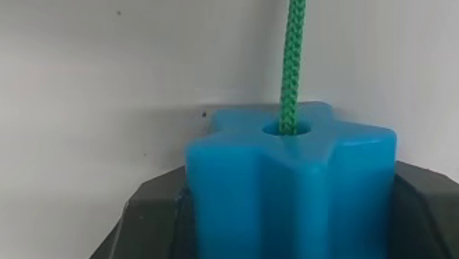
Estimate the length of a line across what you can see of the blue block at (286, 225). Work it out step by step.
True span: about 3.0 cm
Edge pixels: (197, 219), (386, 233)
Span in pixels = sqrt((386 - 197)^2 + (233 - 219)^2) = 190 px
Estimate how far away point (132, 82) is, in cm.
10.5
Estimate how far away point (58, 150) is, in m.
0.11
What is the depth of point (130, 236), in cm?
7.0
